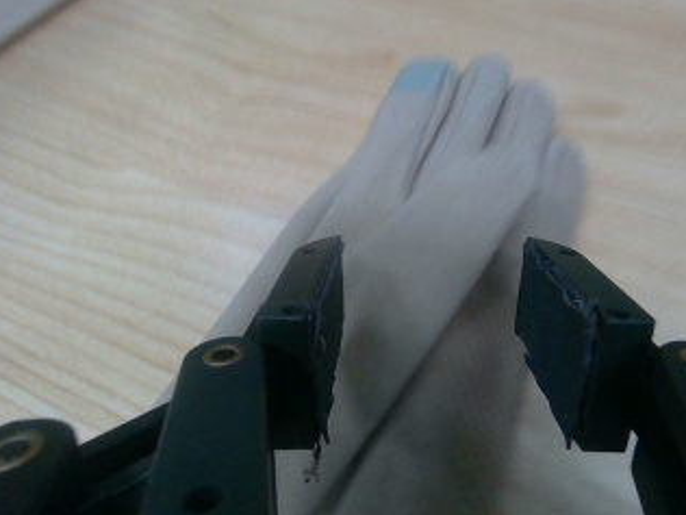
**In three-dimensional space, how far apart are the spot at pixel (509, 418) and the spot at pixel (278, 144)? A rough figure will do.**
0.12 m

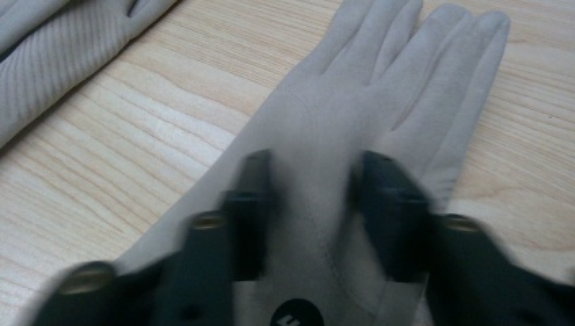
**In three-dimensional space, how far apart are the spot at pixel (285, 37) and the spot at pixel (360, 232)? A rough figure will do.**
0.12 m

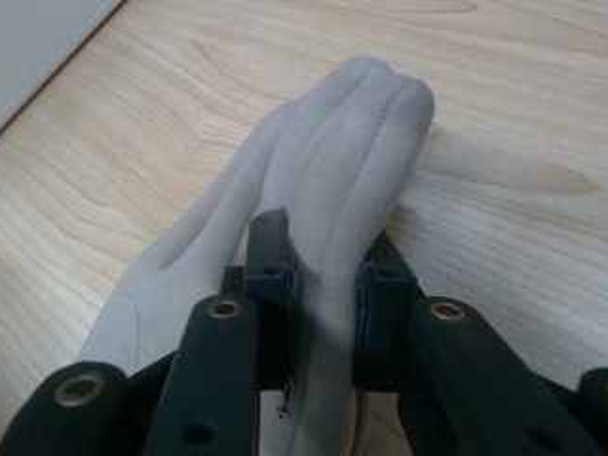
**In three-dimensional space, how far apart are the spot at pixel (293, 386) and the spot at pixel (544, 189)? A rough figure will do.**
0.11 m

